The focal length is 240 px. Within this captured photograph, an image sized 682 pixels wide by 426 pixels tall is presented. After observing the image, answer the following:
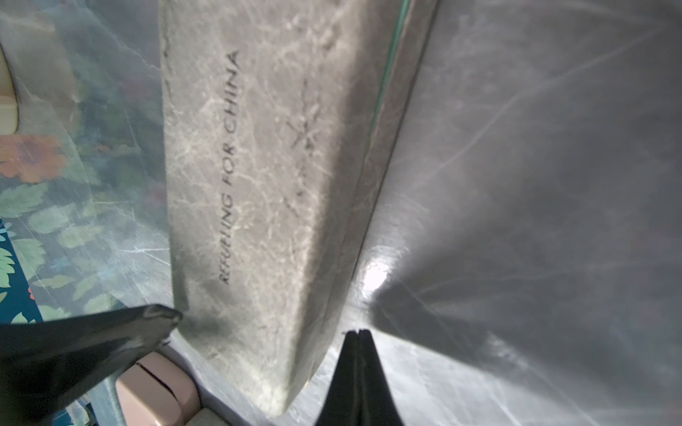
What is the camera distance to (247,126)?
0.214ft

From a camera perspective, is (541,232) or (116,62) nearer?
(541,232)

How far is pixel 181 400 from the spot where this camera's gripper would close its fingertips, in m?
0.183

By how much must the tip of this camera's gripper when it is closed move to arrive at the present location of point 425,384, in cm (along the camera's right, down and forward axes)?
(3.0, 1.5, 0.1)

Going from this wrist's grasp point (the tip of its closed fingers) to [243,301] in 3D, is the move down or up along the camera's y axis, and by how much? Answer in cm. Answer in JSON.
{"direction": "up", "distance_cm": 2.1}

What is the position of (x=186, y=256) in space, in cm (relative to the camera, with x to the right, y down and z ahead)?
(-6.1, 1.7, 9.0)

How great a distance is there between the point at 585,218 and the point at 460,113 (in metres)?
0.041

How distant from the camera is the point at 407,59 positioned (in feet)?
0.203

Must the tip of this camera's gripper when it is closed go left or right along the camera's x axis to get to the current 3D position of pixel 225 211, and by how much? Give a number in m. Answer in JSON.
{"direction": "left", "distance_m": 0.040}

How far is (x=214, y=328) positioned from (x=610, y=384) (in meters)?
0.130

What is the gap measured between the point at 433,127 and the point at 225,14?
0.062 metres

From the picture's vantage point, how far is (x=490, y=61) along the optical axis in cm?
6.2

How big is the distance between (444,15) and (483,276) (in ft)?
0.235

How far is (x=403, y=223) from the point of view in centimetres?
8.3

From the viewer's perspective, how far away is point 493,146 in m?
0.067

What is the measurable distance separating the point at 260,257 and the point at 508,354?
0.085 m

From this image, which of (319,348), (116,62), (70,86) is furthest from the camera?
(70,86)

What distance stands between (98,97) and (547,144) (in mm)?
241

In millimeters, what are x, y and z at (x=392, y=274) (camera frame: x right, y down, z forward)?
(17, 23, 90)

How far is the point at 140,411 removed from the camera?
7.21 inches

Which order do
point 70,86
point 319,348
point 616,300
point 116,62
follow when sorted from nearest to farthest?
point 616,300, point 319,348, point 116,62, point 70,86

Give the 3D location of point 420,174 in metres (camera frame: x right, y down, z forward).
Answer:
(0.023, -0.010, 0.077)

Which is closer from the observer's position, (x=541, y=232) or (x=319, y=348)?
(x=541, y=232)

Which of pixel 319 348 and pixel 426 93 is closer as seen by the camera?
pixel 426 93

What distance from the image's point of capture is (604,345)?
6.7 centimetres

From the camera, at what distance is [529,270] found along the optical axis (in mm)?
70

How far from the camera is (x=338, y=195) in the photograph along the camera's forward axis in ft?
0.207
